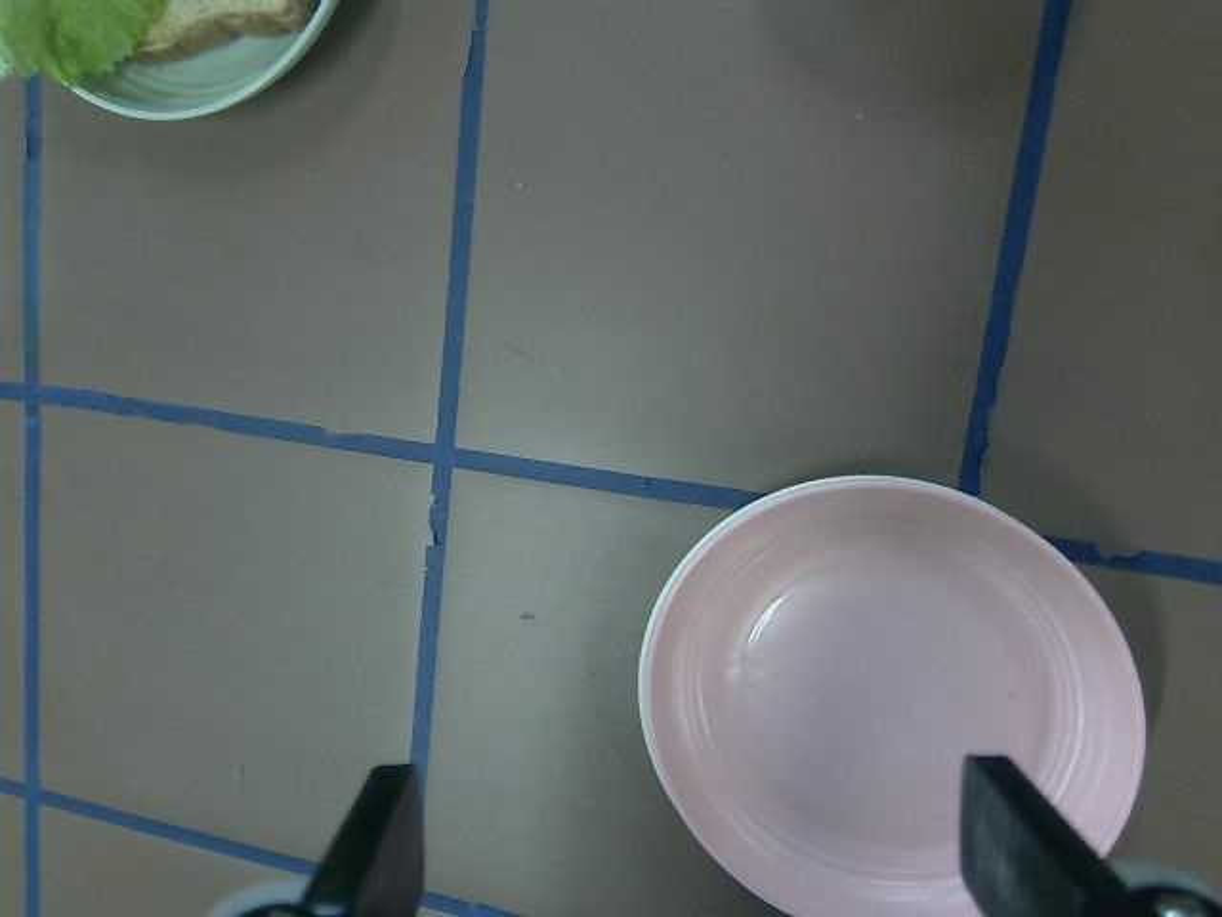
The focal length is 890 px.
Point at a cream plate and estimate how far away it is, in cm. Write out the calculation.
Pixel: (863, 631)
Edges: (640, 697), (1140, 697)
Size in pixels = 1140 − 640 = 500 px
Real size ≈ 20.2 cm
Distance from the camera = focal length × real size / size in pixels = 890 × 20.2 / 500 = 36.0 cm
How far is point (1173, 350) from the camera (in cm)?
35.9
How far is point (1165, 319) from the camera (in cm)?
35.8
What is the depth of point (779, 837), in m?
0.411
